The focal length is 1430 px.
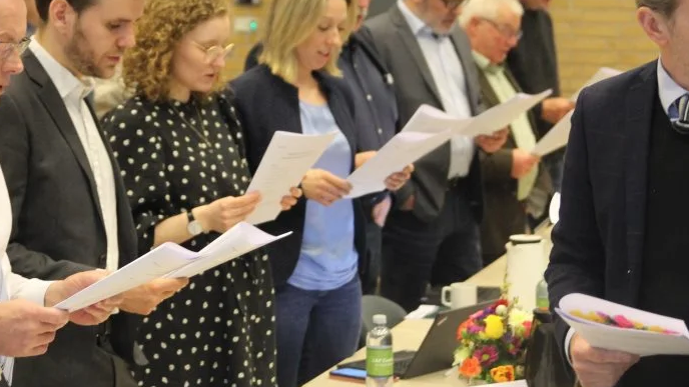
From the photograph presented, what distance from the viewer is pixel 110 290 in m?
2.48

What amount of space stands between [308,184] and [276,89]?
430 millimetres

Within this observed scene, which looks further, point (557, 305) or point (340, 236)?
point (340, 236)

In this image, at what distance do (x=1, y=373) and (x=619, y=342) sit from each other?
3.98 feet

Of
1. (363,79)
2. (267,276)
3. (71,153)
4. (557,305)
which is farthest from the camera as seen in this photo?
(363,79)

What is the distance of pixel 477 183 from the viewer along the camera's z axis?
6.30 metres

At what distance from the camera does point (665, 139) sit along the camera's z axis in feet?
7.64

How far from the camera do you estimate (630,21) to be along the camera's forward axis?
1018 centimetres

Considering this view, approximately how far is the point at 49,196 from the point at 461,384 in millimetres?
1242

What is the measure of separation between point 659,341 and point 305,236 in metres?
2.64

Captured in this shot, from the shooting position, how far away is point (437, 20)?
6205 mm

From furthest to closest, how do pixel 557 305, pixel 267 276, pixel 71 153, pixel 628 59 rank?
pixel 628 59 → pixel 267 276 → pixel 71 153 → pixel 557 305

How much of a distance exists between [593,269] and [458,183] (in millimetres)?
3733

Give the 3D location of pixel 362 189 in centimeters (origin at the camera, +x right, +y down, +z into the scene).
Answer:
(5, -1, 446)

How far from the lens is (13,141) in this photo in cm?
301

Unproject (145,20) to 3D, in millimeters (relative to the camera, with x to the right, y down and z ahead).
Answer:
(-555, -484, 4000)

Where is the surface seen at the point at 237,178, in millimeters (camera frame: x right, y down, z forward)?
(-309, -43, 4138)

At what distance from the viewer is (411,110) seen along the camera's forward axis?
603 centimetres

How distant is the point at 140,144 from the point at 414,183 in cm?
206

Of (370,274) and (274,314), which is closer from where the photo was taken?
(274,314)

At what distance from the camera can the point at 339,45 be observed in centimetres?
478

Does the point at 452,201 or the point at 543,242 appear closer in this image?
the point at 543,242

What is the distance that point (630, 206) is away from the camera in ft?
7.52
